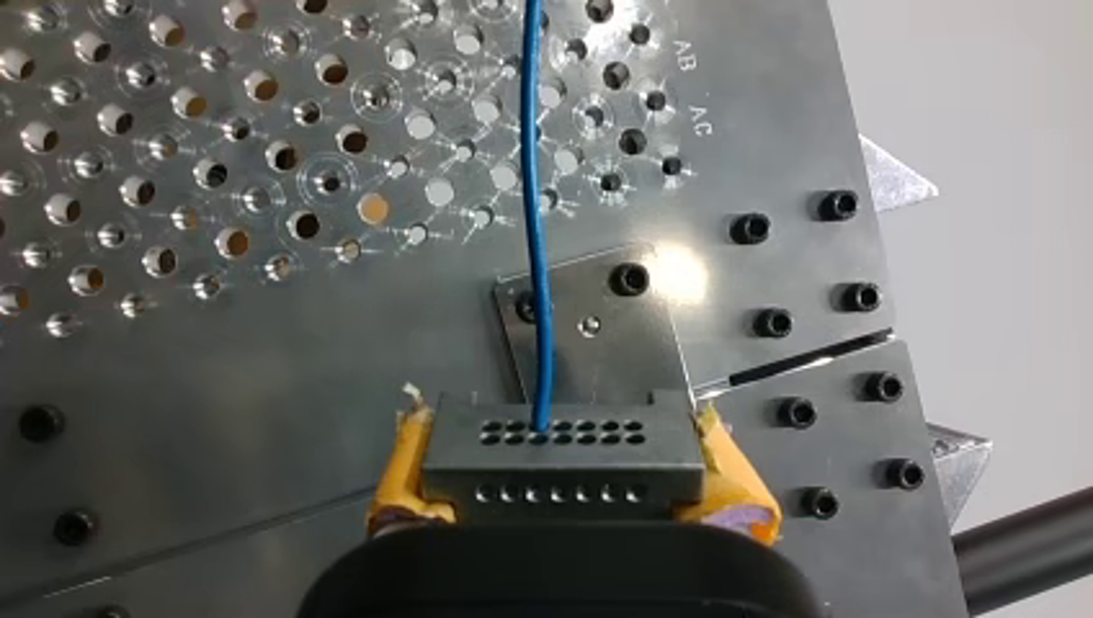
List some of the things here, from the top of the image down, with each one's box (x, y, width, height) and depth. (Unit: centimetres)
1. black socket screw: [817, 191, 41, 30], 24.7 cm
2. black socket screw: [730, 214, 41, 31], 24.3 cm
3. black socket screw: [608, 263, 42, 33], 23.2 cm
4. black socket screw: [840, 283, 42, 29], 24.4 cm
5. black socket screw: [516, 291, 20, 33], 22.7 cm
6. black socket screw: [753, 309, 41, 31], 24.0 cm
7. black socket screw: [864, 371, 41, 33], 25.1 cm
8. black socket screw: [779, 397, 38, 33], 24.7 cm
9. black socket screw: [18, 404, 46, 39], 21.3 cm
10. black socket screw: [884, 458, 41, 34], 25.4 cm
11. black socket screw: [802, 487, 38, 33], 25.1 cm
12. black cylindrical tube: [954, 489, 139, 126], 30.0 cm
13. black socket screw: [54, 510, 44, 36], 21.6 cm

